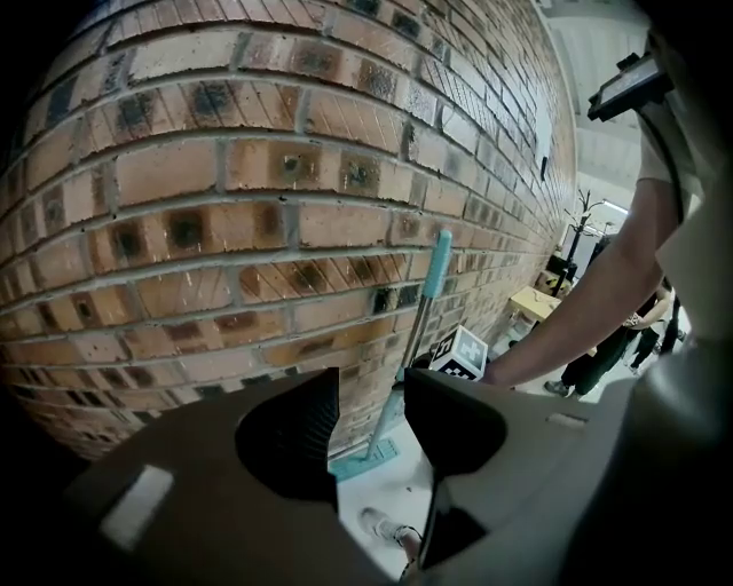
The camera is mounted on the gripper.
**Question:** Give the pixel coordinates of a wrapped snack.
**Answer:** not in view

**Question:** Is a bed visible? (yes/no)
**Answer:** no

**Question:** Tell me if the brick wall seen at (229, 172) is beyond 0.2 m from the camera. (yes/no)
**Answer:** no

